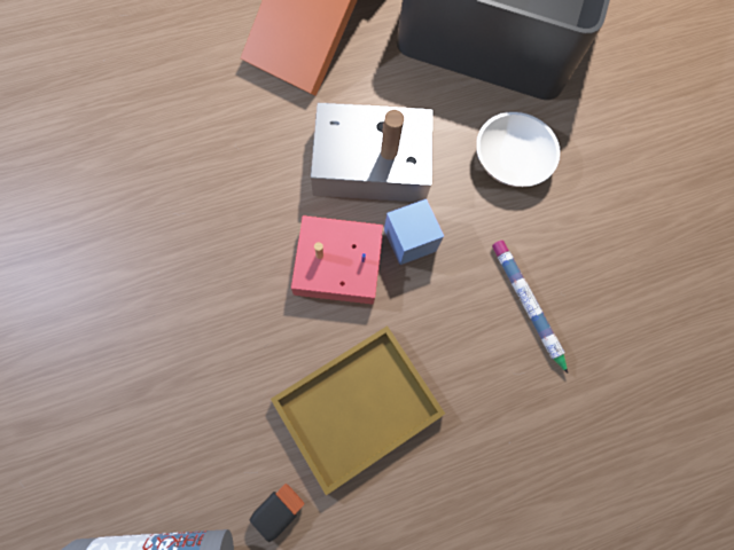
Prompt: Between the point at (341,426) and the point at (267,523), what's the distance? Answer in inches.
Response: About 3.9 inches.

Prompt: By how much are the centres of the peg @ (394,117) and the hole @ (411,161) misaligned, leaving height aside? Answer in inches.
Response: About 0.9 inches.

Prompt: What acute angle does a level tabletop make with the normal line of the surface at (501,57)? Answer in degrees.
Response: About 0°.

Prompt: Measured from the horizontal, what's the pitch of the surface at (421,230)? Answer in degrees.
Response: About 0°.

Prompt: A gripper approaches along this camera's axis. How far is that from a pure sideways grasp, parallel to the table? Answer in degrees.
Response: About 72°.

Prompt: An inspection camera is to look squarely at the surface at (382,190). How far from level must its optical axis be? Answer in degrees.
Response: About 0°.

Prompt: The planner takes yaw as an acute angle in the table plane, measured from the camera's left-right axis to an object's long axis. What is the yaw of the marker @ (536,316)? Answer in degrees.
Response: About 66°.

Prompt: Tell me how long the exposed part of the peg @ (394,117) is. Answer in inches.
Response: About 2.2 inches.

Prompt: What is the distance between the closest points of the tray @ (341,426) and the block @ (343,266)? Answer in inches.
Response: About 1.0 inches.

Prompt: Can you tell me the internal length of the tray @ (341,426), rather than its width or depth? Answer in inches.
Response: About 4.5 inches.

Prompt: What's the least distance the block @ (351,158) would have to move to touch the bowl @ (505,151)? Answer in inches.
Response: About 1.9 inches.

